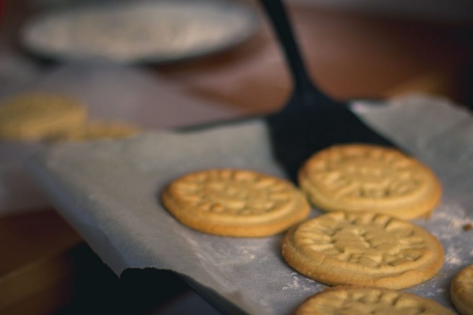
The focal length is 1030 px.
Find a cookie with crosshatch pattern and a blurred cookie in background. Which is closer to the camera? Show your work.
Cookie with crosshatch pattern: pixel (363, 250), depth: about 50.7 cm
Blurred cookie in background: pixel (99, 131), depth: about 67.7 cm
Depths: 50.7 < 67.7
Closer: cookie with crosshatch pattern
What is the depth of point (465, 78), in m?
0.775
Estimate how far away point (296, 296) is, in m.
0.483
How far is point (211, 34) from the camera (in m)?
0.831
